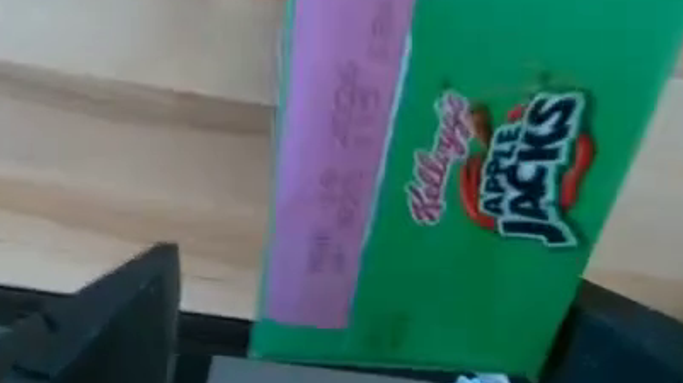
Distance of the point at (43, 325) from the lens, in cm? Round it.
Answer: The point at (43, 325) sits about 7 cm away.
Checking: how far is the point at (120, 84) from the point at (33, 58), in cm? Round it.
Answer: I'd say 3 cm.
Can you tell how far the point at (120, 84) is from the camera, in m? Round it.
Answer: 0.18 m from the camera.
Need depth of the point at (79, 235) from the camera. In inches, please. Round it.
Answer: 8 in or so.
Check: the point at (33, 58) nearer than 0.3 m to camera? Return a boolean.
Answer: True
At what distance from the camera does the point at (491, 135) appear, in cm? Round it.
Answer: Depth: 6 cm.
